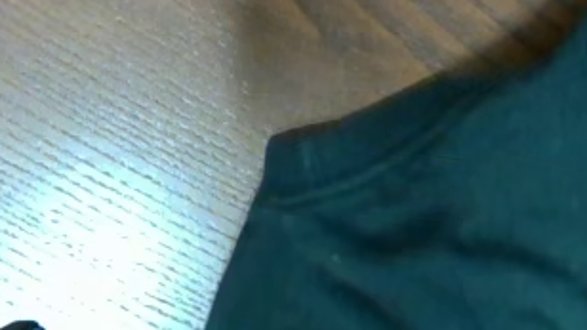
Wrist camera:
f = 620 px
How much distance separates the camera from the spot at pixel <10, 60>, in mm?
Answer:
218 mm.
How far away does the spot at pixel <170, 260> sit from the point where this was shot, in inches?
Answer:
9.2 in.
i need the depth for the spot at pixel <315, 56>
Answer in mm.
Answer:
225 mm.
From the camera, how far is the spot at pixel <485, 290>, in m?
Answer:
0.242 m.
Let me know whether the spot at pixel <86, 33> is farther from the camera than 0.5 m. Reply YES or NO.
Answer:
NO.
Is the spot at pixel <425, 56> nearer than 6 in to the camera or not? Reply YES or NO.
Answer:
NO.
